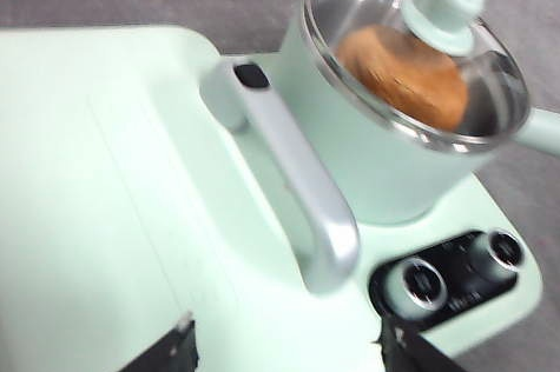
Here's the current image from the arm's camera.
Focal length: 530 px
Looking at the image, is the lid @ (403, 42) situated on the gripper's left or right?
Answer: right
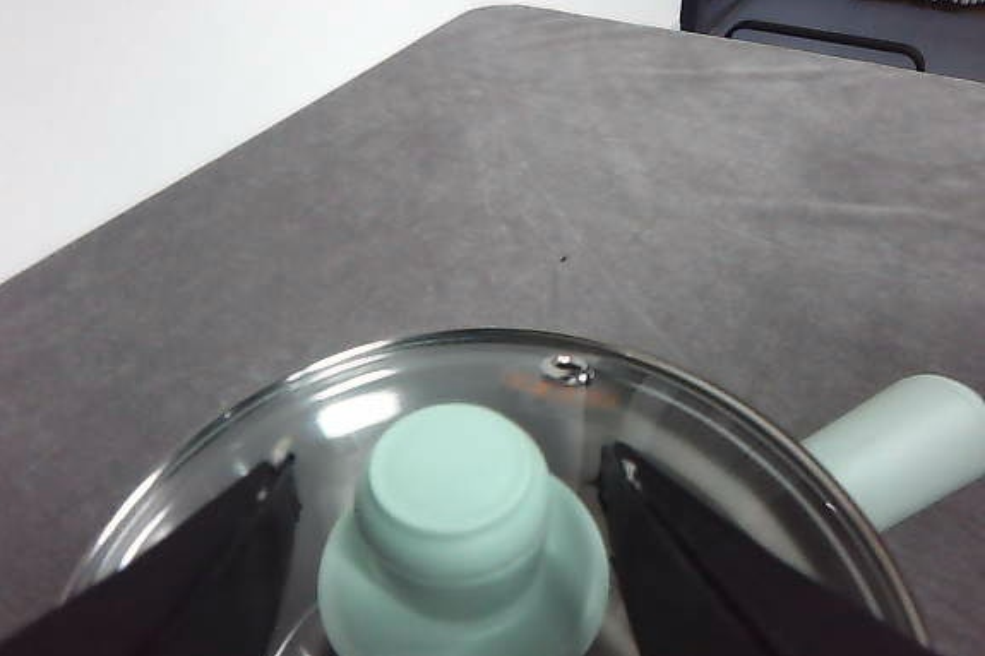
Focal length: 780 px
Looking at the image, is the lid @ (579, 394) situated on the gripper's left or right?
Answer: right
